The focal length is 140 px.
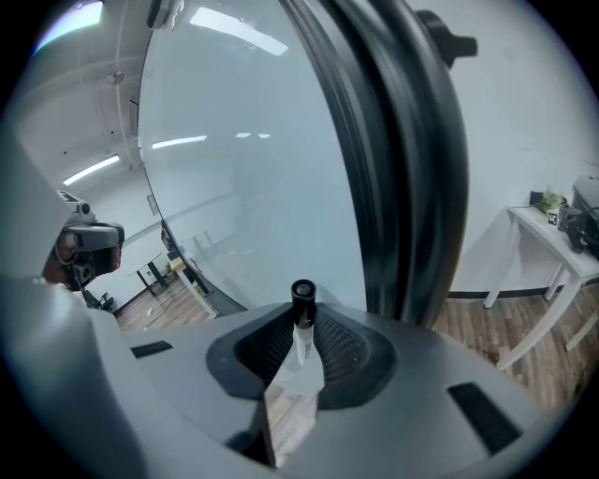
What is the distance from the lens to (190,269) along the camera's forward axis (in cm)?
86.1

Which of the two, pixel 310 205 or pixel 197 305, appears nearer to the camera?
pixel 310 205

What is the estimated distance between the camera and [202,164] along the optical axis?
0.114m

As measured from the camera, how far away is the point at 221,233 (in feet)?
0.519

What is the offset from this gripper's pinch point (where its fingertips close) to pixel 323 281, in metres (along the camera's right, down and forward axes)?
(0.021, -0.022, -0.012)

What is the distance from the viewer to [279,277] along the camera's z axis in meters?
0.126

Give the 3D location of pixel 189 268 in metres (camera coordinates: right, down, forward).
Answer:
(-0.820, 0.237, 0.854)

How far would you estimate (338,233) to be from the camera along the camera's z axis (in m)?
0.071

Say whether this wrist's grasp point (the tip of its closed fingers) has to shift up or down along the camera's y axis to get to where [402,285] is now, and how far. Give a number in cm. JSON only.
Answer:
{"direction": "up", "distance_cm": 2.9}

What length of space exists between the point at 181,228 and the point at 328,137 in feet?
1.553

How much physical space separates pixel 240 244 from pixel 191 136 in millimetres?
128

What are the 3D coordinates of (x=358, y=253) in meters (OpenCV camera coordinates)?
(0.029, 0.009, 0.070)

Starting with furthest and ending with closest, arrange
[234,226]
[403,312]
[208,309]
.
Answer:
1. [208,309]
2. [234,226]
3. [403,312]

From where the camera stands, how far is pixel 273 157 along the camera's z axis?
0.070m

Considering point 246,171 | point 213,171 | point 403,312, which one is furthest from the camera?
point 213,171

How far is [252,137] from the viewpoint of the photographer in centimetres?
7.1

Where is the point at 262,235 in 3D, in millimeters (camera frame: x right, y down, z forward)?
(-32, -1, 110)

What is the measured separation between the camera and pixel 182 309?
1.631 meters

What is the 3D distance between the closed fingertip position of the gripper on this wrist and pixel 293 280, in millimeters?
18

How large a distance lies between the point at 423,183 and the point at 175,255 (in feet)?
6.734

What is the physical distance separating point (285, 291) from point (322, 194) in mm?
103

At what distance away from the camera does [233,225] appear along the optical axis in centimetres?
13.0

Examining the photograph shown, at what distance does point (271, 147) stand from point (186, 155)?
145 millimetres

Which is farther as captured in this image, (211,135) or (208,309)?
(208,309)

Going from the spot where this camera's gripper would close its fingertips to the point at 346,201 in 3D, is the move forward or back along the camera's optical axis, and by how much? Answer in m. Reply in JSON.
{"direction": "back", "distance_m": 0.045}

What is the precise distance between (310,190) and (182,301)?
9.316 feet

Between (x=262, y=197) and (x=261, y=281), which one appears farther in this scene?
(x=261, y=281)
